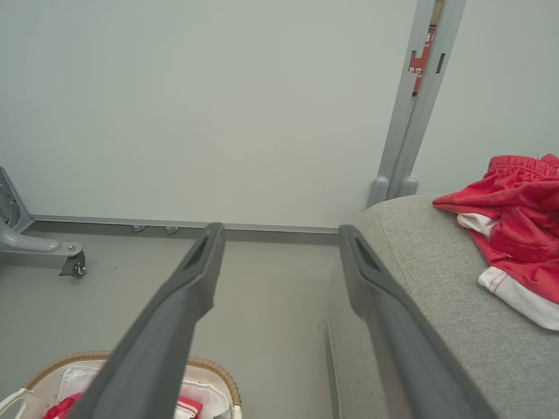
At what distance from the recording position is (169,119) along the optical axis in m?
0.65

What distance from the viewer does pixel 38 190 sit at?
76.2cm

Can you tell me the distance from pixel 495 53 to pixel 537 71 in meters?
0.10

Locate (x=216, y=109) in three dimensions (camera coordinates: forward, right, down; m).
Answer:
(0.631, -0.137, -0.216)

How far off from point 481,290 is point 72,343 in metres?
0.74

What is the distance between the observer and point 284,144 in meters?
0.67

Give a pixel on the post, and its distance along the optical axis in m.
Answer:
(405,116), 0.625 m

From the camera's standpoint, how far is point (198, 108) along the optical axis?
63.1 centimetres

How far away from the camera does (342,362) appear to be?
367mm

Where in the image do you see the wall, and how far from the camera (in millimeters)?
(190, 105), 628 millimeters

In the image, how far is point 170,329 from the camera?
67 millimetres

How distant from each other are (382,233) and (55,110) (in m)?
0.75

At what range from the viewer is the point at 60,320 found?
0.62m

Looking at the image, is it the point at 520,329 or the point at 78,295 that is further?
the point at 78,295

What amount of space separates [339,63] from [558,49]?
409mm

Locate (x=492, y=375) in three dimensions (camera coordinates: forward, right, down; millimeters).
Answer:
(199, 158, 123)

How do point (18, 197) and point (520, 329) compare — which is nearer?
point (520, 329)

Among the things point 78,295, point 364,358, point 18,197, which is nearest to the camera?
point 364,358

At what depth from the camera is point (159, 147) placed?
2.236 ft
